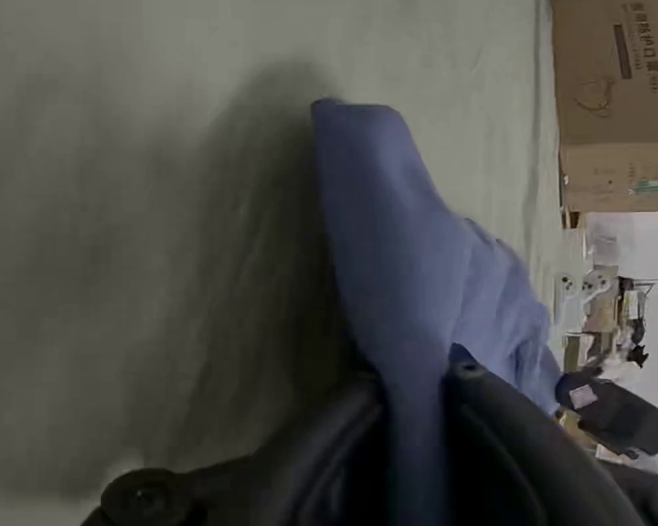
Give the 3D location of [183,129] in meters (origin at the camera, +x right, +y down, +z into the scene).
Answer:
(-0.036, -0.030, 0.084)

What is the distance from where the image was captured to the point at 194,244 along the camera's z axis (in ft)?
0.304

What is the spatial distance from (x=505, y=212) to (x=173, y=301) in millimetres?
316

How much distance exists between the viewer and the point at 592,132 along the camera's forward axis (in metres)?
0.736

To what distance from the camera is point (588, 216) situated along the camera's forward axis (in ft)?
4.304

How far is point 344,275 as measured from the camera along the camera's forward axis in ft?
0.356

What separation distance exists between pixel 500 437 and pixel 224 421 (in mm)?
73

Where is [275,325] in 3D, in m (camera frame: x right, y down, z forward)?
(-0.017, 0.019, 0.116)

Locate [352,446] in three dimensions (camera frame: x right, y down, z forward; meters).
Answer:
(0.003, 0.039, 0.076)

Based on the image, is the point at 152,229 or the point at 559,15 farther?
the point at 559,15

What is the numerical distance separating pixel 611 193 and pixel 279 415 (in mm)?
1230

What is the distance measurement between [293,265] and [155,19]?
8.0 cm

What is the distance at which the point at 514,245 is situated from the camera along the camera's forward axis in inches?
14.36

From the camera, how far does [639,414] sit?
249 millimetres

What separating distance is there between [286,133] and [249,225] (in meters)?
0.031

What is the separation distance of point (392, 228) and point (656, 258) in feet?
9.978

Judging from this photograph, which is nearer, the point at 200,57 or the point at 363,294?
the point at 200,57

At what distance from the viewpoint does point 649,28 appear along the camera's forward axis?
2.113 feet

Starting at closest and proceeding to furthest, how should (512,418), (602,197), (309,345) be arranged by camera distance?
(512,418) → (309,345) → (602,197)

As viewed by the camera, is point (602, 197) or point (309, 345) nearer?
point (309, 345)

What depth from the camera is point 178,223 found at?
88 mm

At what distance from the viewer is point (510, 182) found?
0.343m

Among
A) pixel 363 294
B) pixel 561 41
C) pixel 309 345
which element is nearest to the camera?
pixel 363 294
